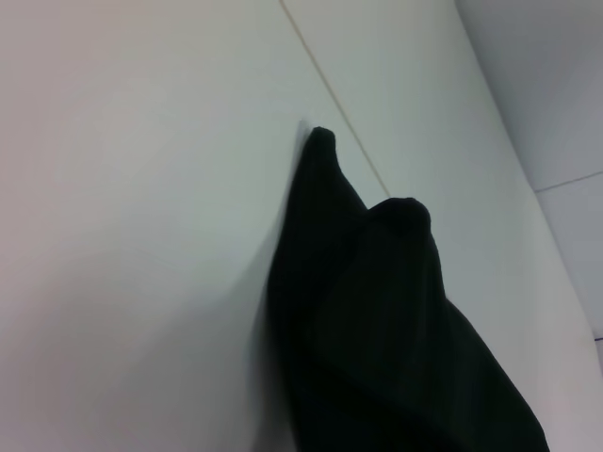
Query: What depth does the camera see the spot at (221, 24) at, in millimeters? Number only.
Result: 246
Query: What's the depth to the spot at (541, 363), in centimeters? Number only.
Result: 62.6
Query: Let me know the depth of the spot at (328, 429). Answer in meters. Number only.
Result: 0.218
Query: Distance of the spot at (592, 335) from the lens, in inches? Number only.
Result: 43.7
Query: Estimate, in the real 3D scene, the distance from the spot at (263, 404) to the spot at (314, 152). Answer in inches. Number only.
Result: 5.1
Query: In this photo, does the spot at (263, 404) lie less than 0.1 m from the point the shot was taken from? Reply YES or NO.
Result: NO
